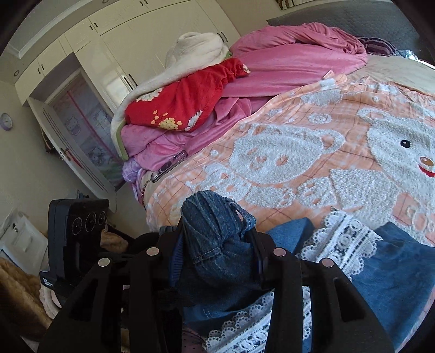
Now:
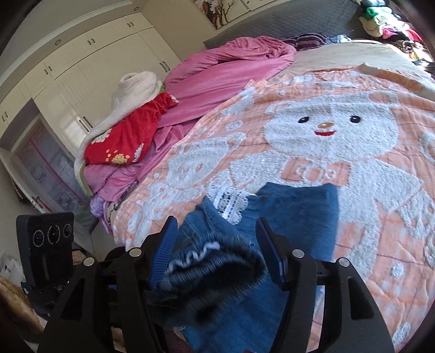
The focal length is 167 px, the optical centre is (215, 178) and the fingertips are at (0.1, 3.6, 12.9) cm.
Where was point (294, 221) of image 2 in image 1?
[408, 282]
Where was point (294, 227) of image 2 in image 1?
[407, 290]
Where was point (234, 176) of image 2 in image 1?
[339, 192]
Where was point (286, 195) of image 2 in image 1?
[412, 251]
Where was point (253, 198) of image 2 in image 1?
[381, 244]
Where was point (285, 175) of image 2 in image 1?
[397, 213]
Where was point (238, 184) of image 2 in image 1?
[345, 206]
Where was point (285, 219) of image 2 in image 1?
[402, 278]
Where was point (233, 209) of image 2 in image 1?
[356, 252]
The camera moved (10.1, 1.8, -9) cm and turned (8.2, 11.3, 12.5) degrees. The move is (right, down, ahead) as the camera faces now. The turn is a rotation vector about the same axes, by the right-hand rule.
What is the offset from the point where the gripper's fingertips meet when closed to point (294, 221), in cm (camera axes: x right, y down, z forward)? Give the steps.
Same point in image 1: (408, 282)
Lens distortion: too large to triangulate
Depth ≈ 15.3 cm
Right of the camera ≈ 8.1 cm
Down from the camera ≈ 4.4 cm
From the fingertips = (right, down, depth) − fingertips = (8.1, 4.4, 15.3) − (0.1, 3.6, 12.9) = (8.0, 0.8, 2.4) cm
Is that point where the fingertips would close? no
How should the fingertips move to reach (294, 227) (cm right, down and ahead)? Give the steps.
Same point in image 1: (407, 290)
Lens distortion: too large to triangulate
Depth ≈ 15.0 cm
Right of the camera ≈ 7.9 cm
Down from the camera ≈ 5.0 cm
From the fingertips = (right, down, depth) − fingertips = (7.9, 5.0, 15.0) − (0.1, 3.6, 12.9) = (7.8, 1.4, 2.1) cm
Is that point where the fingertips would close? no
